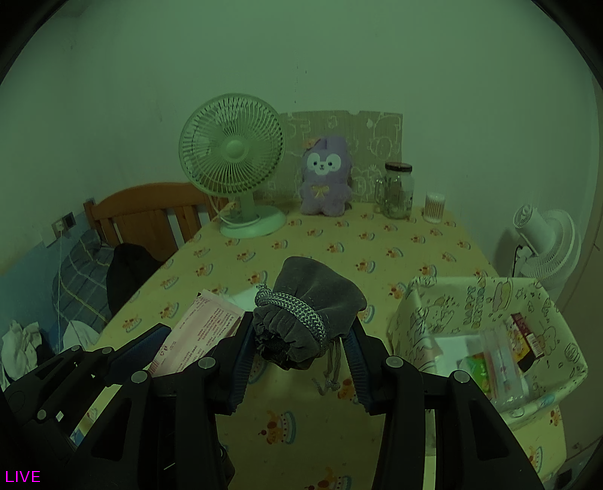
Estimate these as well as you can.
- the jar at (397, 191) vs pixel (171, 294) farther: The jar at (397, 191)
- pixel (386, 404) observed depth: 6cm
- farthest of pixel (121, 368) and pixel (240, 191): Pixel (240, 191)
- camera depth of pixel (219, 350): 9cm
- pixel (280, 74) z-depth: 50cm
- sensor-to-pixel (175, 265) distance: 45cm
